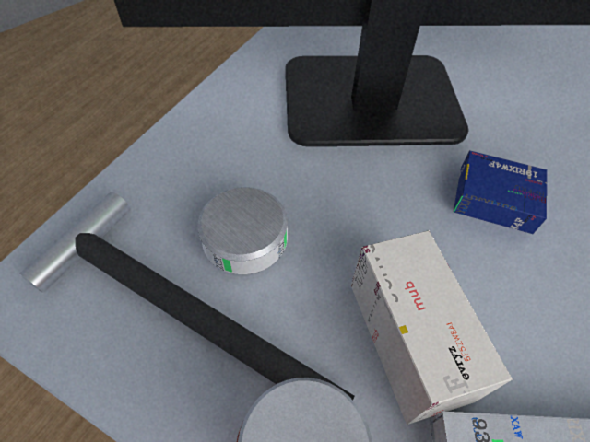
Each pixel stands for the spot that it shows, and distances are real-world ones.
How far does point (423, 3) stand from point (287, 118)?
0.636 feet

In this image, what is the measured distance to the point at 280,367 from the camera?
1.087 ft

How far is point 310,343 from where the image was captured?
1.209 feet

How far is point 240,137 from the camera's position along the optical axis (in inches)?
20.11

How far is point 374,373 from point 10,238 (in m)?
1.61

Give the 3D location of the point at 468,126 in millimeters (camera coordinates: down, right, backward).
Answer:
(-118, 216, -529)

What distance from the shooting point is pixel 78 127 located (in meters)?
1.86

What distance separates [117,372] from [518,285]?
36.9 centimetres

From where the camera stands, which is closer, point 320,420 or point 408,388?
point 320,420

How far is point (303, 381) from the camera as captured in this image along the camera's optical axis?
0.21 m

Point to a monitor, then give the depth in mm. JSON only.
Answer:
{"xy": [379, 64], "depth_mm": 476}

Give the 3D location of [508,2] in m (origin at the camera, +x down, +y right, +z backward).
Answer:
(-0.232, 0.226, -0.450)

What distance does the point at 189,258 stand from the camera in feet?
1.36

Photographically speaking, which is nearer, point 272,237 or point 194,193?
point 272,237

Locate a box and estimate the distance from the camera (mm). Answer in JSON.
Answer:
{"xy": [424, 328], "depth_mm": 304}

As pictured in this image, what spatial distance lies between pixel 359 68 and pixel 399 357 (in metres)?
0.32

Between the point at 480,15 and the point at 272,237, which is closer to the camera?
the point at 272,237

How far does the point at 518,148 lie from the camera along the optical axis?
50.9cm

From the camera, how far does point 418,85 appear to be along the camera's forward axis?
21.98 inches
